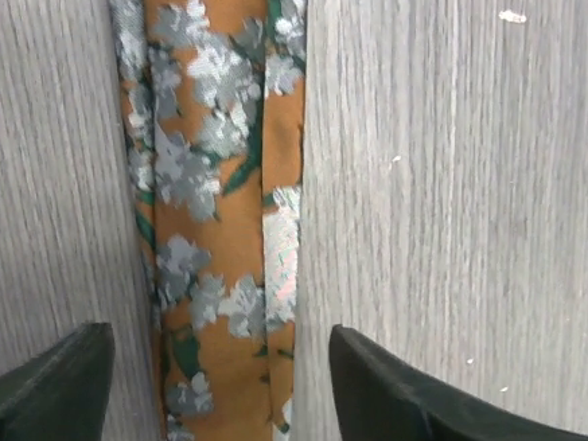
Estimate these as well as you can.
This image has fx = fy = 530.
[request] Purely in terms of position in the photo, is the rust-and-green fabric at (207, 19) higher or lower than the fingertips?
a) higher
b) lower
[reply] a) higher
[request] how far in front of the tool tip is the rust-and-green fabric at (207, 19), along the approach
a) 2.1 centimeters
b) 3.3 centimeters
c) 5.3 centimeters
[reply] c) 5.3 centimeters
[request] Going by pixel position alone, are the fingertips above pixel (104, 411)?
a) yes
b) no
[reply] a) yes
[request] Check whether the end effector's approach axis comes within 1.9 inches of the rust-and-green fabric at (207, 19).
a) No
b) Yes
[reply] a) No
